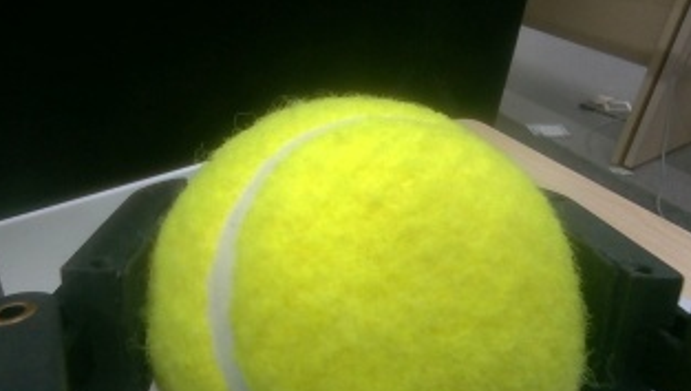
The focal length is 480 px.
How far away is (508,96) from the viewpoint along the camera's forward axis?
6.862 ft

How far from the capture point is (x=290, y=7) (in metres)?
1.128

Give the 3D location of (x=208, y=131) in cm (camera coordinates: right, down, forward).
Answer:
(-36.4, -17.0, 124.1)

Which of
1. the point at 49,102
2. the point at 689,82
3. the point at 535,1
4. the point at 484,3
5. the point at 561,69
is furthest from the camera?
the point at 561,69

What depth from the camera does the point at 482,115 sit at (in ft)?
4.774

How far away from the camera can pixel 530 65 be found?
92.80 inches

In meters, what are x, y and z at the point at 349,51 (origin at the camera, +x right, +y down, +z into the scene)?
(0.010, -0.393, 1.306)

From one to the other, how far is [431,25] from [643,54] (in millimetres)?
638

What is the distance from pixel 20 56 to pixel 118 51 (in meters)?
0.186

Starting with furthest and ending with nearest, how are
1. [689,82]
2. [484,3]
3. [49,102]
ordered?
[689,82]
[484,3]
[49,102]

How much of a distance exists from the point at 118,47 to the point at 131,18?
0.070m

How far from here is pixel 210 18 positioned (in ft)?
3.422

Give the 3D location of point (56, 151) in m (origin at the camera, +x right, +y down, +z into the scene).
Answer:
(-0.670, -0.102, 1.048)

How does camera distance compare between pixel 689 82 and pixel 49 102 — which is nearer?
pixel 49 102

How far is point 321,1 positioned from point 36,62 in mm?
655

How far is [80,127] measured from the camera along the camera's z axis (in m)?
1.042

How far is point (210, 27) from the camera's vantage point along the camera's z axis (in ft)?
3.463

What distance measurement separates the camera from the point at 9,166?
1.012 meters

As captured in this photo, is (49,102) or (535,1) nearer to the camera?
(49,102)

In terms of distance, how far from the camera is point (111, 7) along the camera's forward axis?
917 mm

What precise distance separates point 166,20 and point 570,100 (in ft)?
5.529

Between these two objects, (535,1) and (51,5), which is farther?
(535,1)

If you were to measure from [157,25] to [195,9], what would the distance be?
0.290 ft
